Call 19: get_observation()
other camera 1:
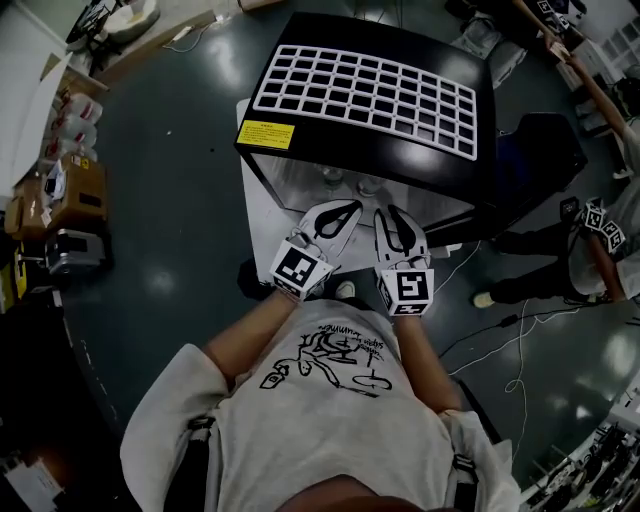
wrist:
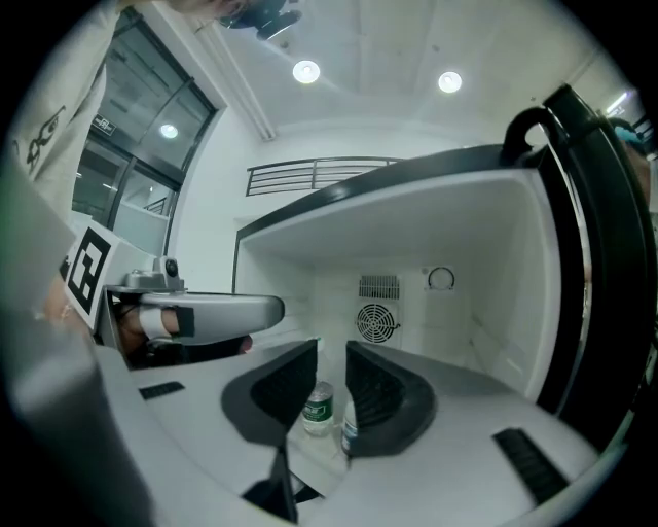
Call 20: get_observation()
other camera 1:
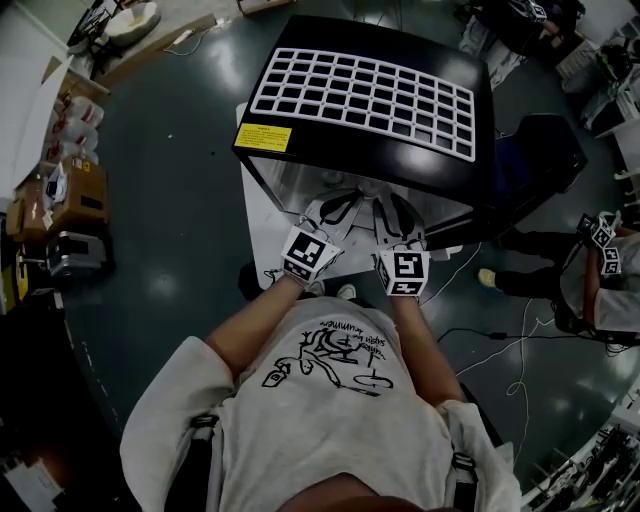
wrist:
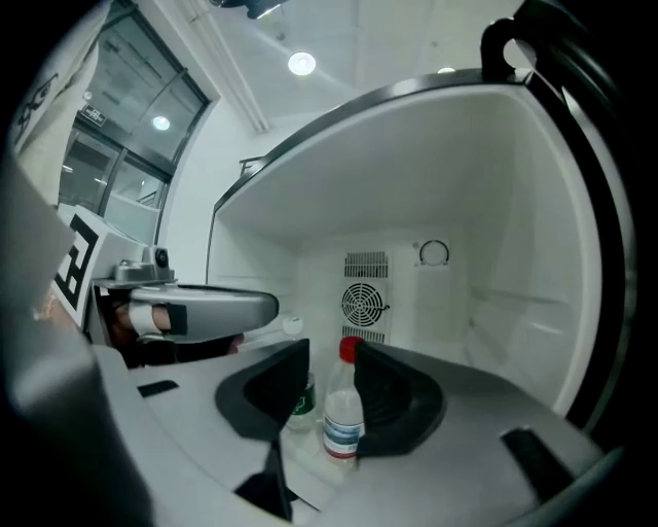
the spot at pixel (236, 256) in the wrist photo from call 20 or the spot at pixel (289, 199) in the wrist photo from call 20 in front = spot at pixel (289, 199) in the wrist photo from call 20
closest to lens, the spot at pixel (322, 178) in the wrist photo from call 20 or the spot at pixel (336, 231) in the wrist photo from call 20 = spot at pixel (322, 178) in the wrist photo from call 20
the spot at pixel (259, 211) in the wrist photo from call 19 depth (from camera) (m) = 2.88
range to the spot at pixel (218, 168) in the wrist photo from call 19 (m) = 2.26
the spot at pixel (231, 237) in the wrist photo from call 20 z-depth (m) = 0.25
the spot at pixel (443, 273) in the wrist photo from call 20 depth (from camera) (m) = 0.21
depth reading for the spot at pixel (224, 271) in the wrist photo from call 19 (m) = 2.75
